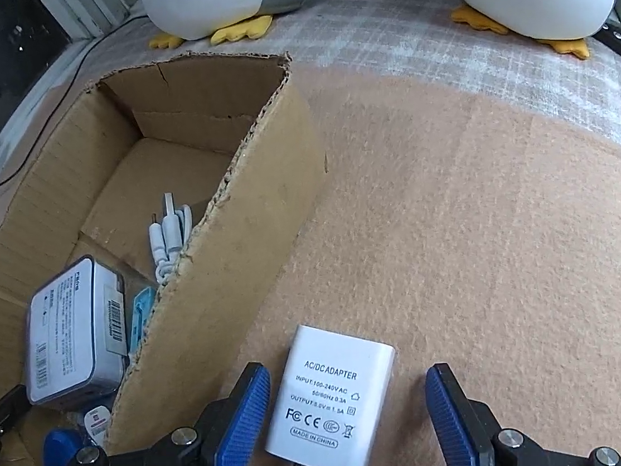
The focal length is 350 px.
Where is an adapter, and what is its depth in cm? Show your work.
Pixel: (330, 398)
Endpoints: (279, 389), (380, 414)
Size in the image = sqrt((380 - 279)^2 + (414 - 389)^2) = 104 px
Real size ≈ 3.4 cm
Depth = focal length * real size / size in the image = 350 * 3.4 / 104 = 11.4 cm
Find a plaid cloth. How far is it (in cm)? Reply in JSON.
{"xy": [386, 36], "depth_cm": 19.6}
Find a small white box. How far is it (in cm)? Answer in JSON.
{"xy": [76, 318], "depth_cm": 12.8}
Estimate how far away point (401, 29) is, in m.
0.198
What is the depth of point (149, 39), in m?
0.285
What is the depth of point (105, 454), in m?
0.063
